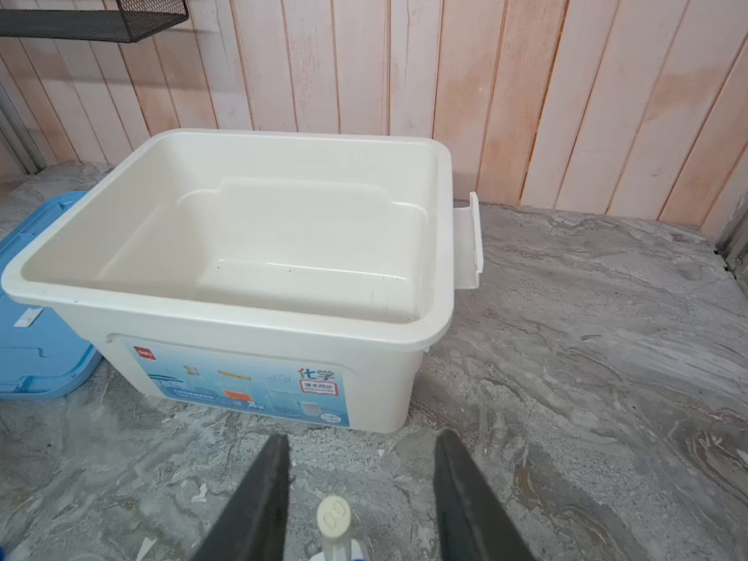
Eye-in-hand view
What is the depth of the white bin at pixel column 257, row 266 relative to the white cap at pixel column 335, row 514, as seen from the camera: closer or farther? farther
To back off from the white bin at pixel column 257, row 266, should the gripper slide right or left? right
Does the white cap at pixel column 335, row 514 need to move down or up in the image so that it reaches the white bin at pixel column 257, row 266? up
